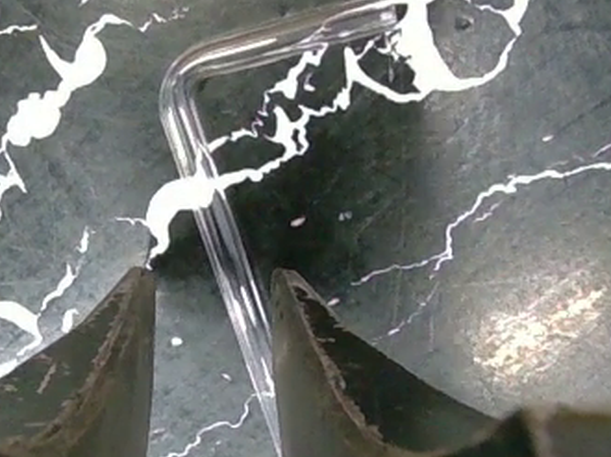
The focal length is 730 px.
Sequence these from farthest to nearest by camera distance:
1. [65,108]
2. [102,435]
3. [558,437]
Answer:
[65,108] > [102,435] > [558,437]

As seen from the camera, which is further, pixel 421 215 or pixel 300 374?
pixel 421 215

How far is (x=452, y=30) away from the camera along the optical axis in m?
0.133

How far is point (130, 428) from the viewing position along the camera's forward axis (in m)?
0.101

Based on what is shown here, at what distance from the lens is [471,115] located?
139mm

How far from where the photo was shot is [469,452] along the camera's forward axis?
0.043 meters

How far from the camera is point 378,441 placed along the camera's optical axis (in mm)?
67

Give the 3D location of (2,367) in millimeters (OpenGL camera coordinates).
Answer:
(-71, -33, -164)

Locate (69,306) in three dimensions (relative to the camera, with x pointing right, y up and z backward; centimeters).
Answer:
(-5.2, -1.7, -15.7)

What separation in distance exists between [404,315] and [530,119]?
0.046 meters

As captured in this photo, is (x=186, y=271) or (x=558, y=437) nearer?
(x=558, y=437)

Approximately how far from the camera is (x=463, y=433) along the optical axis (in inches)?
2.82

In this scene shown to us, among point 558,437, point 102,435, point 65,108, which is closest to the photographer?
point 558,437

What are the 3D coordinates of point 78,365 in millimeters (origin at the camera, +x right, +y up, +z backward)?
(-29, -18, -91)

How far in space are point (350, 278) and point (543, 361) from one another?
0.143 feet

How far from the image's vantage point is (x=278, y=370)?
0.136 m

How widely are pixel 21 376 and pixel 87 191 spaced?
2.57 inches

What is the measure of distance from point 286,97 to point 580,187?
0.058m

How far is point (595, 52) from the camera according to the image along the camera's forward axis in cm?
13.4

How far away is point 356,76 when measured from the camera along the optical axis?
0.449ft

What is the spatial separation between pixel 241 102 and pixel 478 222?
5.2cm

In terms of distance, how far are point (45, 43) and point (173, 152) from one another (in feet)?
0.108

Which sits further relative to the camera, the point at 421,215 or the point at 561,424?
the point at 421,215
